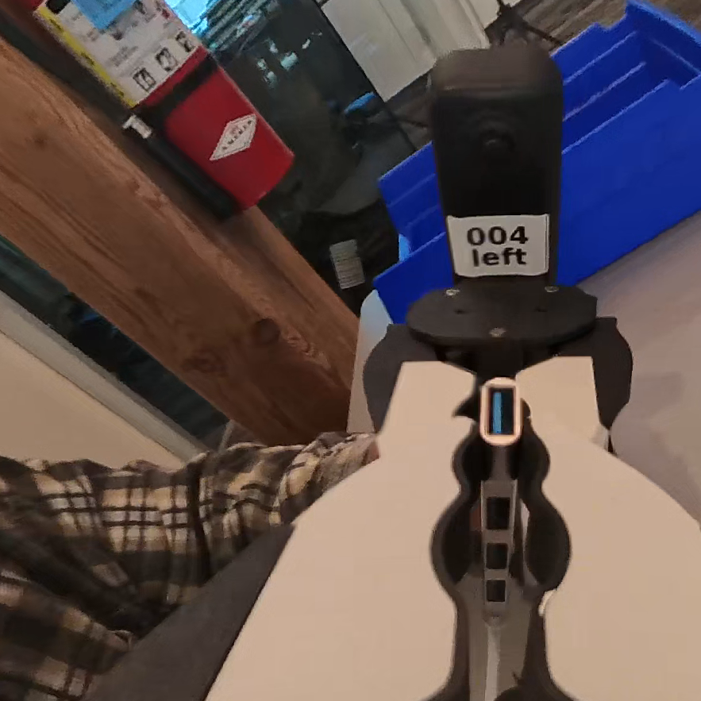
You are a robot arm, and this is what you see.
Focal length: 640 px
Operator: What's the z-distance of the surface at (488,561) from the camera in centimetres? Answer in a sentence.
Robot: Measured from the camera, the surface at (488,561) is 15.0 cm away.
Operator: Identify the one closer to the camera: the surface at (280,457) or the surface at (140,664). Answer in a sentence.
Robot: Between the surface at (280,457) and the surface at (140,664), the one closer to the camera is the surface at (140,664).
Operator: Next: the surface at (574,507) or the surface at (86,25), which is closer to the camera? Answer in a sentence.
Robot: The surface at (574,507) and the surface at (86,25) differ in depth, and the closer of them is the surface at (574,507).
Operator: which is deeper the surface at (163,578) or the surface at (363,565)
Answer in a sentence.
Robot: Comparing how far the surface at (163,578) and the surface at (363,565) are from the camera, the farther is the surface at (163,578).
